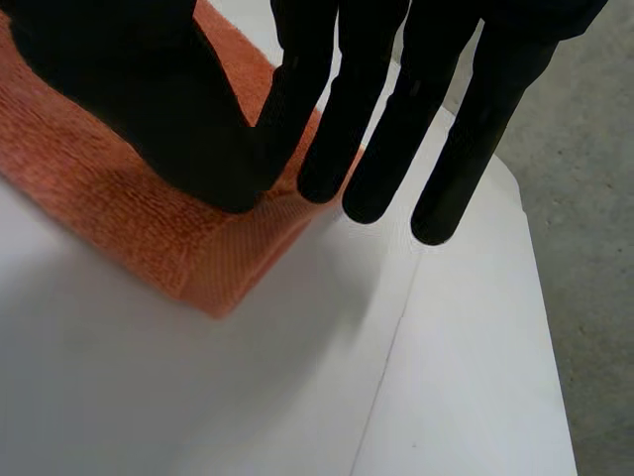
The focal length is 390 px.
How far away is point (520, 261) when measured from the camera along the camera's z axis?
364 mm

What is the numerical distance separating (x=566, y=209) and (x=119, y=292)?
27.40 inches

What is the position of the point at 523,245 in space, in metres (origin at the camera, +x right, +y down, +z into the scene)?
(0.216, 0.011, 0.399)

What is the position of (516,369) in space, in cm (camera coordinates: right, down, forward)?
(12.5, 8.3, 23.9)

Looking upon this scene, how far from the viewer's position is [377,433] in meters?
0.147

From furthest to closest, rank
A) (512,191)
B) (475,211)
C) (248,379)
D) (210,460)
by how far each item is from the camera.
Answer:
(512,191), (475,211), (248,379), (210,460)

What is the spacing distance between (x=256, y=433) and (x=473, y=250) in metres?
0.246

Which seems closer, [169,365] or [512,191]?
[169,365]

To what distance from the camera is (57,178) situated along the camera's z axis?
4.93 inches

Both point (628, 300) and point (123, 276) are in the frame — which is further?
point (628, 300)

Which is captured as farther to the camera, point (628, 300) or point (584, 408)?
point (584, 408)

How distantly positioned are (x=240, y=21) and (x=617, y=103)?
536 millimetres

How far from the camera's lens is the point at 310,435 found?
5.14 inches

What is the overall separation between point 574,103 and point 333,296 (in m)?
0.574

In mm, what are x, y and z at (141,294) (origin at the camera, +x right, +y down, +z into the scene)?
(-55, 19, 125)

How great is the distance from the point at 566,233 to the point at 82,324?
724 mm

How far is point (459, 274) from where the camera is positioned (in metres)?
0.271

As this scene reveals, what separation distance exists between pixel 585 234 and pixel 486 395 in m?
0.564

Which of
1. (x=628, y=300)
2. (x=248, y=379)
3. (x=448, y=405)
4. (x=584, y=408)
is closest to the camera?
(x=248, y=379)

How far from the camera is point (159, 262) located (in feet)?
0.408

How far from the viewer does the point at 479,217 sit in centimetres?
37.2

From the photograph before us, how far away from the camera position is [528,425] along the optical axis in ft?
0.685

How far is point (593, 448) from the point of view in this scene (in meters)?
0.817
